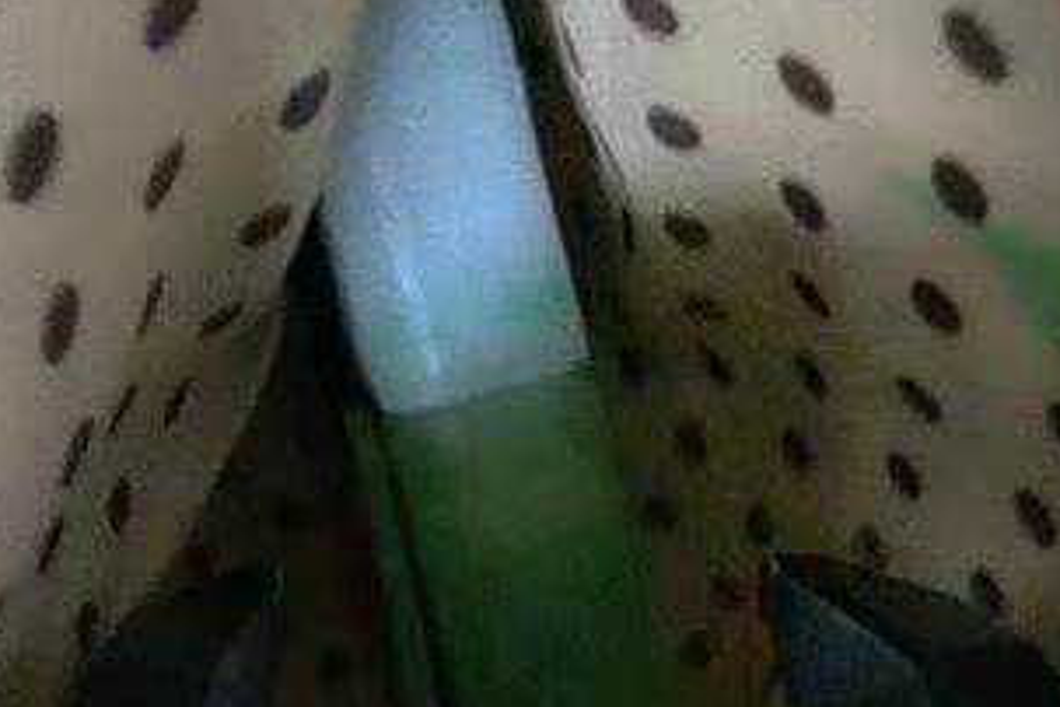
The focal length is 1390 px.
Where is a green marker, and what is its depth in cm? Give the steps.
Location: (502, 547)
Edge pixels: (343, 322), (575, 269)
Apparent size = sqrt((575 - 343)^2 + (322 - 269)^2) = 238 px
Real size ≈ 2.0 cm
Depth = focal length * real size / apparent size = 1390 * 2.0 / 238 = 11.7 cm
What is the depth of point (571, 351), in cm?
11.9
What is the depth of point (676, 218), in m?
0.115
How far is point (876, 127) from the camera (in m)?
0.086
